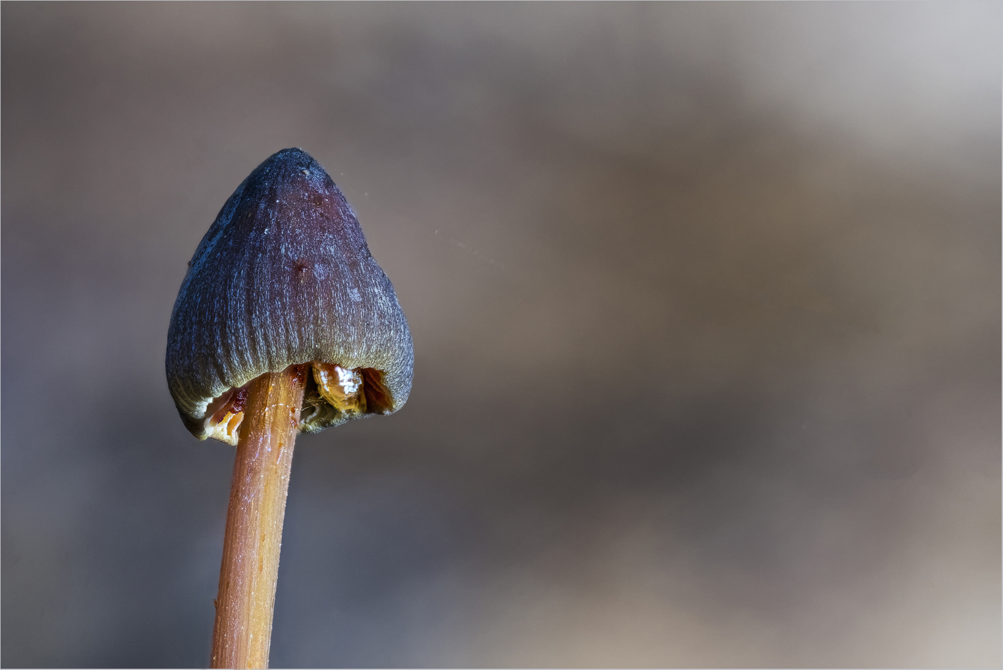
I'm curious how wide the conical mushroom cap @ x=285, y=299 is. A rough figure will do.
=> 1 cm
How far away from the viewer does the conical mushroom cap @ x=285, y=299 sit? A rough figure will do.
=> 4 cm
